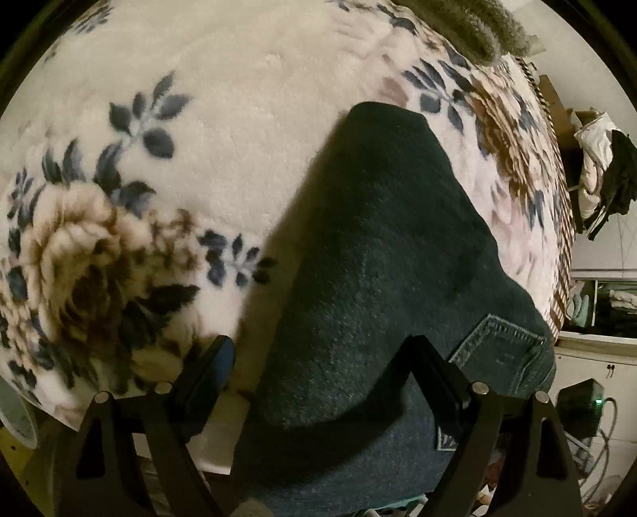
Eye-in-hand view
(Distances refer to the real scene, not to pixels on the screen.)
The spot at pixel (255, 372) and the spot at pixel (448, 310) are 11.1 cm apart.
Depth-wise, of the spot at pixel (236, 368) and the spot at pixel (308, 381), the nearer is the spot at pixel (308, 381).
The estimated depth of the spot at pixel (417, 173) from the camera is 11.0 cm.
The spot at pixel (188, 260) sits 10.2 cm from the camera.
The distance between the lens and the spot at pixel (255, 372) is 11.5 cm.
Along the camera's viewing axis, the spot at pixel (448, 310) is 12.4 cm out.
